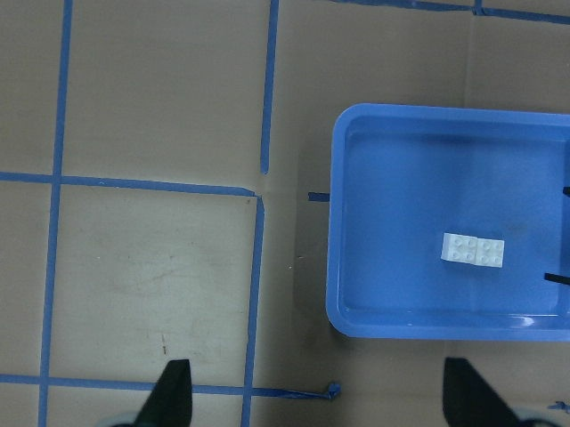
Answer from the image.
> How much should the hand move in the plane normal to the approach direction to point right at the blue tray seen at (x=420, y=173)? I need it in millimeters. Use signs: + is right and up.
[148, 69]
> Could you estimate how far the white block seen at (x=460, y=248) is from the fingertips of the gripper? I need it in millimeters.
381
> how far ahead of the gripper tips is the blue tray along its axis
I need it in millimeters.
357
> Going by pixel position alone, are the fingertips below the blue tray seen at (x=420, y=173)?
yes
